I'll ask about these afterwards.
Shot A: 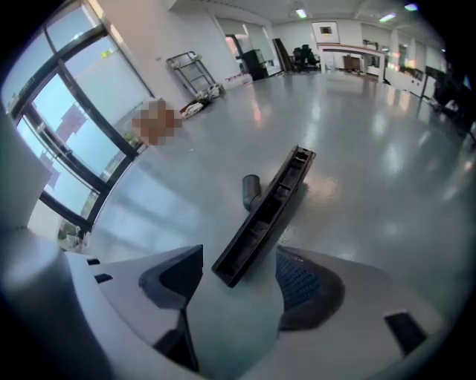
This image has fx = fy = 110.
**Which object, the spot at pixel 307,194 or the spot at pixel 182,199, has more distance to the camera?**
The spot at pixel 182,199.

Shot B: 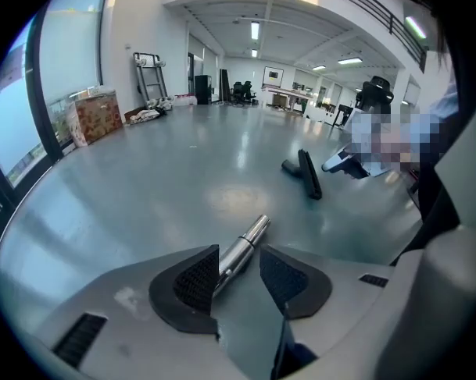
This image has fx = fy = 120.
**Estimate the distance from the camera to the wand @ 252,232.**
23.0 centimeters.

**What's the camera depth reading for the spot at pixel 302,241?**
24.9 centimeters.

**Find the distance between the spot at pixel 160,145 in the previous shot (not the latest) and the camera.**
105.0 centimeters.

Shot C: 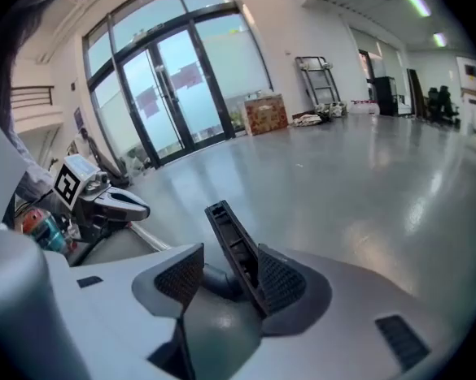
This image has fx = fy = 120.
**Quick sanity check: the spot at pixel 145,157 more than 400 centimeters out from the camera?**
No.

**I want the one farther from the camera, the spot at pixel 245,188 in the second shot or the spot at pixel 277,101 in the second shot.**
The spot at pixel 277,101 in the second shot.

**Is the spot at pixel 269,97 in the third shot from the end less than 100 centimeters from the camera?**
Yes.

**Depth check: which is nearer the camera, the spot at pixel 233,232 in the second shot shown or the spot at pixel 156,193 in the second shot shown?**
The spot at pixel 233,232 in the second shot shown.

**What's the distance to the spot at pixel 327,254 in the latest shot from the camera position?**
17.5 centimeters.

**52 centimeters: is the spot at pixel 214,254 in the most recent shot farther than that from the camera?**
No.

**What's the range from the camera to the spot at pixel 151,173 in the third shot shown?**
191.2 centimeters.

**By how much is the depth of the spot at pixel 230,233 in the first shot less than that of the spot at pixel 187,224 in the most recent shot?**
15.6 centimeters.

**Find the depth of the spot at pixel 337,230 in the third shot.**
20.1 centimeters.

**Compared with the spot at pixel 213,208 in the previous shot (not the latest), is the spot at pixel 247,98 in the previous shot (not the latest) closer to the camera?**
No.

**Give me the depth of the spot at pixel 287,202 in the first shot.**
17.0 centimeters.

